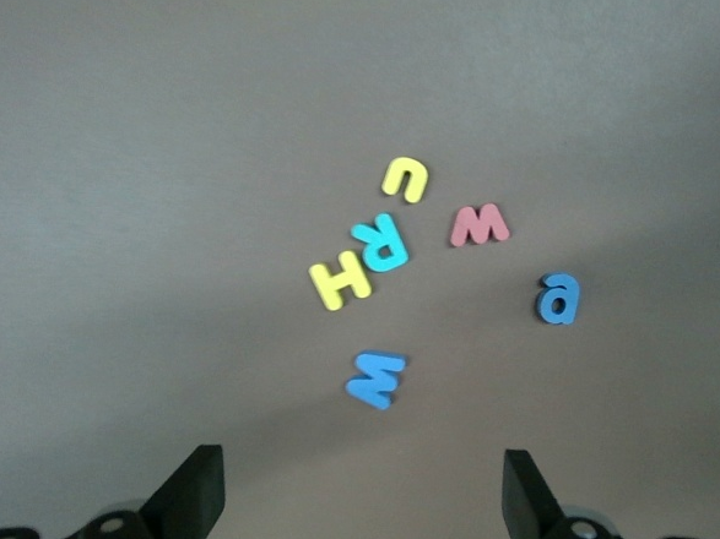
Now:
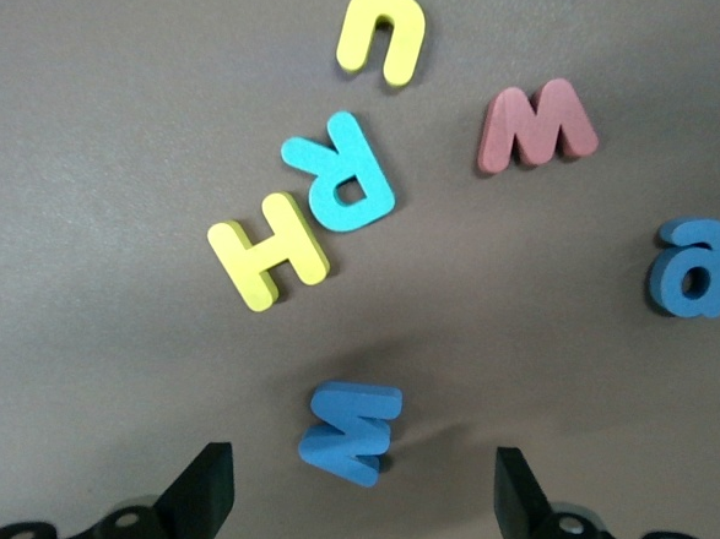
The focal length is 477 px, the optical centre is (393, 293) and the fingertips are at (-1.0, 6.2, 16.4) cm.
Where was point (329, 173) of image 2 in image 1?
[375, 242]
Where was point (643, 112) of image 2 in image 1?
[532, 219]
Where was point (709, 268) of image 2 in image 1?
[565, 299]
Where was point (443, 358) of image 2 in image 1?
[427, 339]
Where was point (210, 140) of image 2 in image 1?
[313, 221]
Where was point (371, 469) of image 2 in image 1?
[385, 399]
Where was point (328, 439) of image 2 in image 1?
[363, 382]
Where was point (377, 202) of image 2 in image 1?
[398, 258]
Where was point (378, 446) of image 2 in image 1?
[390, 386]
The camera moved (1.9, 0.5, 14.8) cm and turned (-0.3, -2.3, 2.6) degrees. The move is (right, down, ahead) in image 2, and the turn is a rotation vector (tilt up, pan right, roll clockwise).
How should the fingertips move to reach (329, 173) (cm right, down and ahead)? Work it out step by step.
In image 1: (375, 242)
Lens distortion: small
Without the rotation = (375, 242) rotated by (0.3, 2.3, -2.6) degrees = (392, 240)
Disparity in y = 240 - 173 = 67 px
Pixels from centre = 240 - 293 = -53 px
Depth = (focal length * move down - pixels from centre * move ahead) / disparity = (477 * 0.5 - (-53) * 14.8) / 67 = (238.5 - (-784.4)) / 67 = 1022.9 / 67 = 15.3 cm
Right of the camera = (x - centre x) * depth / focal length = (329 - 393) * 15.3 / 477 = -2.1 cm
Down from the camera = (y - centre y) * depth / focal length = (173 - 293) * 15.3 / 477 = -3.8 cm
From the fingertips = (right, down, depth) - fingertips = (-2.1, -3.8, 15.3) - (-1.0, 6.2, 16.4) = (-1.1, -10.0, -1.1) cm
Is that point where the fingertips would close? no
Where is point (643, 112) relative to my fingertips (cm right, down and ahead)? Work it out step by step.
In image 1: (532, 219)
Lens distortion: small
Without the rotation = (532, 219) rotated by (0.3, 2.3, -2.6) degrees = (550, 209)
Disparity in y = 209 - 112 = 97 px
Pixels from centre = 209 - 293 = -84 px
Depth = (focal length * move down - pixels from centre * move ahead) / disparity = (477 * 0.5 - (-84) * 14.8) / 97 = (238.5 - (-1243.2)) / 97 = 1481.7 / 97 = 15.3 cm
Right of the camera = (x - centre x) * depth / focal length = (643 - 393) * 15.3 / 477 = 8.0 cm
Down from the camera = (y - centre y) * depth / focal length = (112 - 293) * 15.3 / 477 = -5.8 cm
From the fingertips = (right, down, depth) - fingertips = (8.0, -5.8, 15.3) - (-1.0, 6.2, 16.4) = (9.0, -12.0, -1.1) cm
Is that point where the fingertips would close? no
